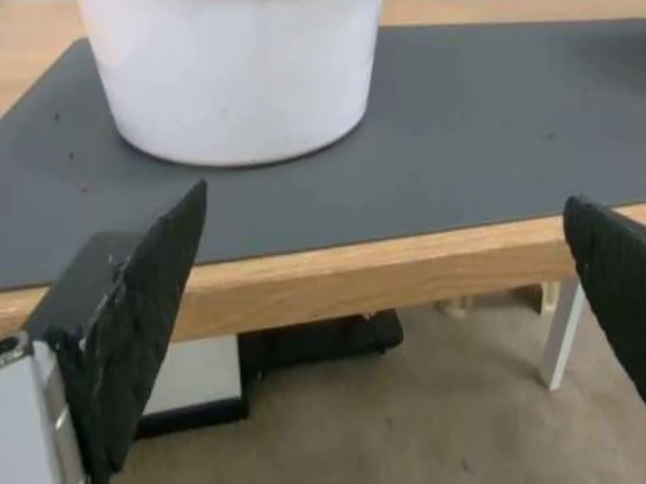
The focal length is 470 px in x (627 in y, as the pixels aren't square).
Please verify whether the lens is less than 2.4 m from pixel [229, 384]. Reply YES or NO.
YES.

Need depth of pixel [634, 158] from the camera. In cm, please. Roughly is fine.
32 cm.

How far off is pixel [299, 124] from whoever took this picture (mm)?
299 mm.

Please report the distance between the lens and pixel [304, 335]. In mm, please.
1285 mm.

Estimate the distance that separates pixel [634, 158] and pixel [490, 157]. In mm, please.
105 mm.

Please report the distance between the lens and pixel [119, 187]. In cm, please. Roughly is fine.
29 cm.

